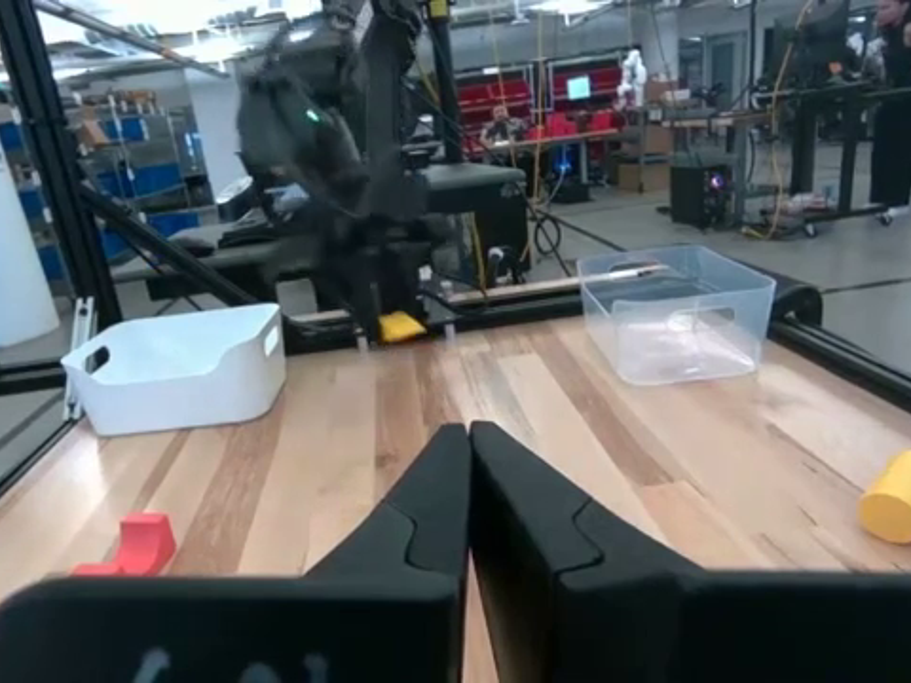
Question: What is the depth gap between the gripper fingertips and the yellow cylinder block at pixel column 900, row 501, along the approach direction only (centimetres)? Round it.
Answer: 18

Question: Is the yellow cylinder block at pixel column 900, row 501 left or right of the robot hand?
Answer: right

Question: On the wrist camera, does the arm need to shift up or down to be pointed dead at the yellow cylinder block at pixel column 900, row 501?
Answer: down

